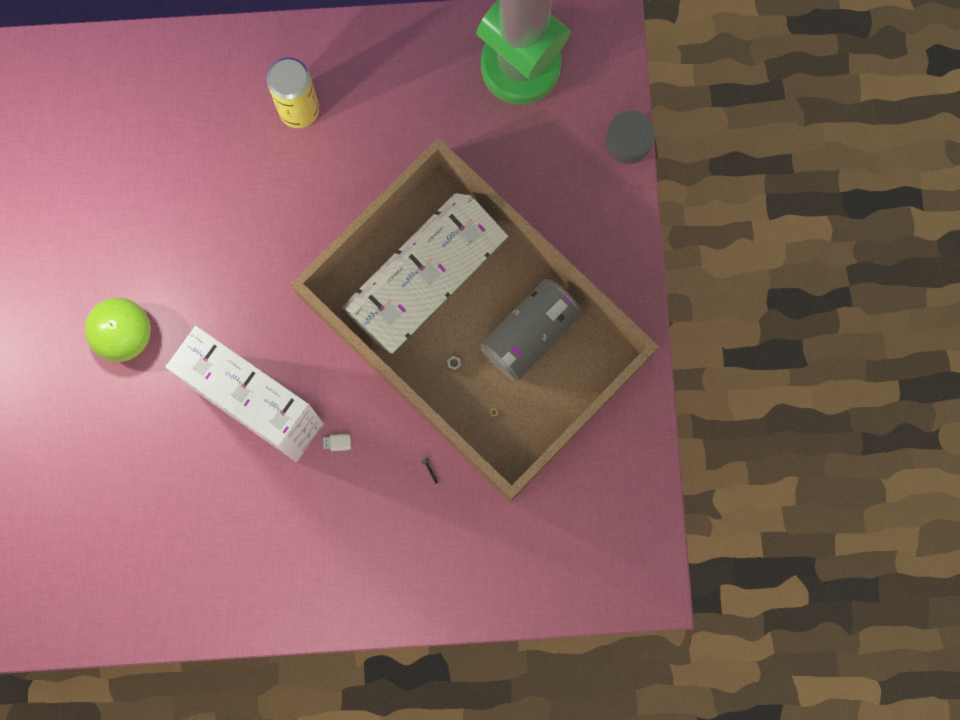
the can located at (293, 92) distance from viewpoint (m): 2.09
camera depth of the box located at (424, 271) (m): 2.11
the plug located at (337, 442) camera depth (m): 2.16
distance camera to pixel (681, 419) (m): 2.84
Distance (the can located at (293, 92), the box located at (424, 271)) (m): 0.27
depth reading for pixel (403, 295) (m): 2.11
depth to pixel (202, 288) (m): 2.19
